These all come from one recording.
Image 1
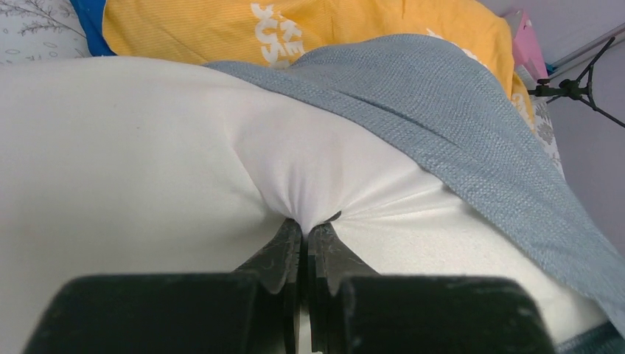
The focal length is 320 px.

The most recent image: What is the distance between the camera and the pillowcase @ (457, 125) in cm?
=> 19 cm
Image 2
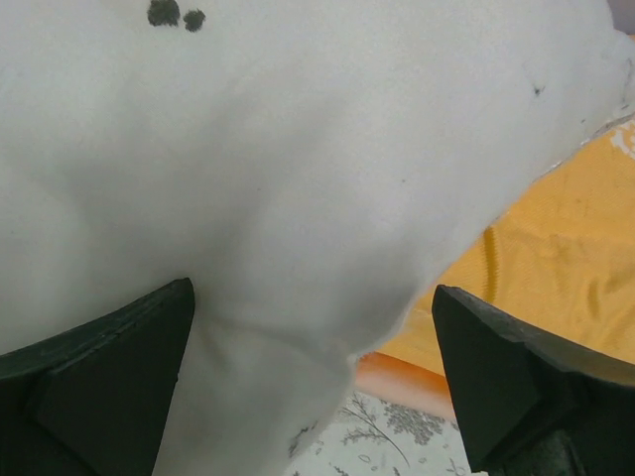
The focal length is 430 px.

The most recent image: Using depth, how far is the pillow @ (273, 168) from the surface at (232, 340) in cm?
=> 6 cm
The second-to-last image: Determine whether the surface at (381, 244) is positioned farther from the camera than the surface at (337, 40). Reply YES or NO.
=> NO
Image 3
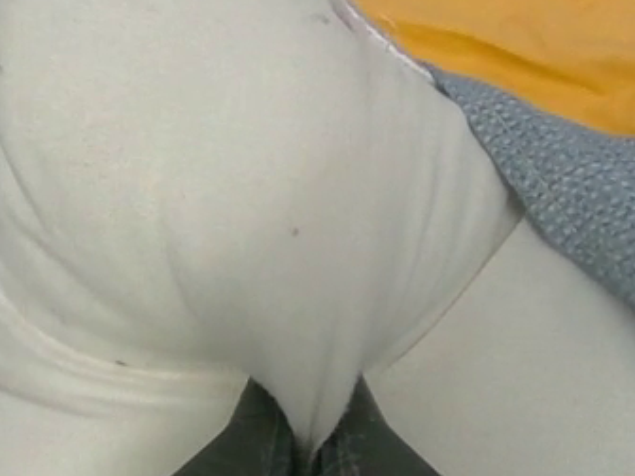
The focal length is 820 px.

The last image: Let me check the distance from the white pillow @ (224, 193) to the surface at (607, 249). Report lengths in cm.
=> 8 cm
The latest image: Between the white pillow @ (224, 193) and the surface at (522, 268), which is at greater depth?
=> the surface at (522, 268)
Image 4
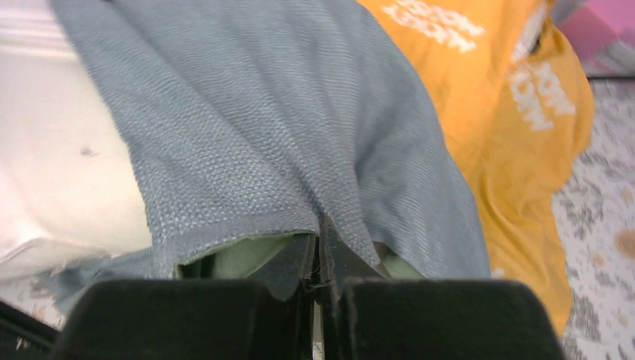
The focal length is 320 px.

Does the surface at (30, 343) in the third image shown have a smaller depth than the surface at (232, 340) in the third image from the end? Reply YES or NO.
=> NO
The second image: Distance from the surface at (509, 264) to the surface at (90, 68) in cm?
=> 28 cm
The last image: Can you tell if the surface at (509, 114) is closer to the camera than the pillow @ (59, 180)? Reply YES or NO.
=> NO
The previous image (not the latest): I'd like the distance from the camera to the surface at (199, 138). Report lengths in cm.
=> 13 cm
